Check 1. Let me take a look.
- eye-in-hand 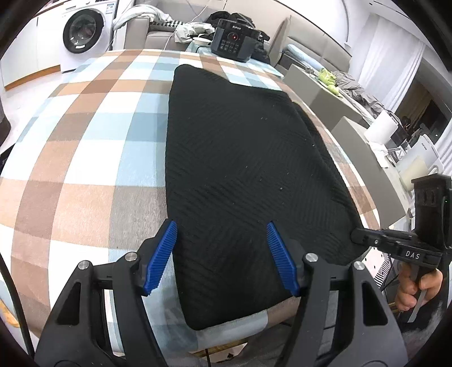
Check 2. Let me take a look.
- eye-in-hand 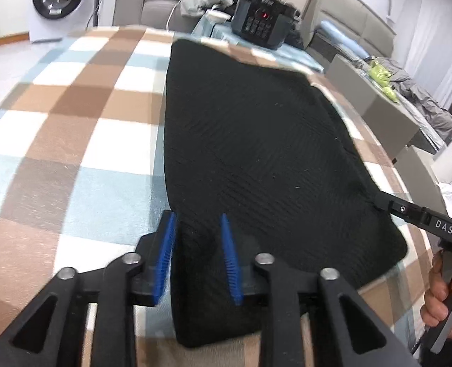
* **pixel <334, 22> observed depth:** 2079 mm
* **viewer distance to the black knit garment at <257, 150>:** 219 mm
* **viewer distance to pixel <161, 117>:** 229 mm
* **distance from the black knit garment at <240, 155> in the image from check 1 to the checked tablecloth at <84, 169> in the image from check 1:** 184 mm
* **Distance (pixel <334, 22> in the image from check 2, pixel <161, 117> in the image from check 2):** 3180 mm
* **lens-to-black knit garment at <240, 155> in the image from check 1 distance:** 208 mm
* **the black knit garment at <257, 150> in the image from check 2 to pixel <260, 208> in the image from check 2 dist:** 67 mm
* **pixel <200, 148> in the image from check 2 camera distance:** 201 mm
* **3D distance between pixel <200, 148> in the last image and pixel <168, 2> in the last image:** 1499 mm
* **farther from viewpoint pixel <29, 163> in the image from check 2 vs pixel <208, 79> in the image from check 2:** Pixel <208, 79> in the image from check 2
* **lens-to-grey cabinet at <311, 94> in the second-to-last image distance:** 743 mm
